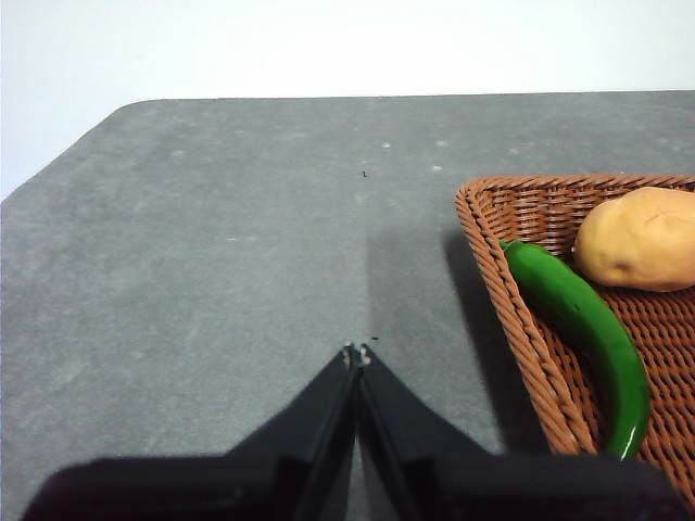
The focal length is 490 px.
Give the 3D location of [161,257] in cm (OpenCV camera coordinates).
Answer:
(-14.8, -0.3, 37.7)

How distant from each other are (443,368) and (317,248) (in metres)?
0.150

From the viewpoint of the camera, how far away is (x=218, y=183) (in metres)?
0.481

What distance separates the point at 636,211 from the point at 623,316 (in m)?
0.064

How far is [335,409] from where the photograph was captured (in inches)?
3.70

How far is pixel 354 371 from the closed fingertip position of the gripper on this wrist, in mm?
20

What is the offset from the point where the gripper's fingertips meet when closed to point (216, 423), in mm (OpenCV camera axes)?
(-71, 57, 121)

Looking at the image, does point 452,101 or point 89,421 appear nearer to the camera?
point 89,421

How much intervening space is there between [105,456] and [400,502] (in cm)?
21.3

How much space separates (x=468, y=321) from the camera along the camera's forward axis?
314 millimetres

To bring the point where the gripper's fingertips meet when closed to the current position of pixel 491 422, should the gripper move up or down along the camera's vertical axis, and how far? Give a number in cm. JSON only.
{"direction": "down", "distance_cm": 5.6}

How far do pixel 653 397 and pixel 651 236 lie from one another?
0.308 ft

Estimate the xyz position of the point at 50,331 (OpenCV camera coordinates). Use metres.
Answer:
(-0.191, 0.044, 0.311)

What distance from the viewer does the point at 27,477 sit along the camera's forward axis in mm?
230

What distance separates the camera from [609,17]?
654mm

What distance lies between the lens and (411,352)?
29.3 cm

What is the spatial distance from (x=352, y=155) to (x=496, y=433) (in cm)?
35.9

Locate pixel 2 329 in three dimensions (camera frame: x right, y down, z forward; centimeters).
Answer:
(-22.3, 4.3, 31.2)

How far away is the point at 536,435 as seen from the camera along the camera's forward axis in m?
0.241

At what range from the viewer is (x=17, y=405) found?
0.264 meters

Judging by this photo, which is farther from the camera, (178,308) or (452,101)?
(452,101)

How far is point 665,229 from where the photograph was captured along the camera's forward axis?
0.285 m

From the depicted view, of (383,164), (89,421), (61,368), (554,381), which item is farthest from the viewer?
(383,164)

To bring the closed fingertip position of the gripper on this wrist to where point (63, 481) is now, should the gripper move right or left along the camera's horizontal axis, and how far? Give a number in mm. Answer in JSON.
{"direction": "left", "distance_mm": 32}

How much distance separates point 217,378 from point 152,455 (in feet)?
0.172

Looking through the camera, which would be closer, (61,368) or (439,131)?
(61,368)

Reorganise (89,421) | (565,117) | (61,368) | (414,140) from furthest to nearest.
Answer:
(565,117)
(414,140)
(61,368)
(89,421)
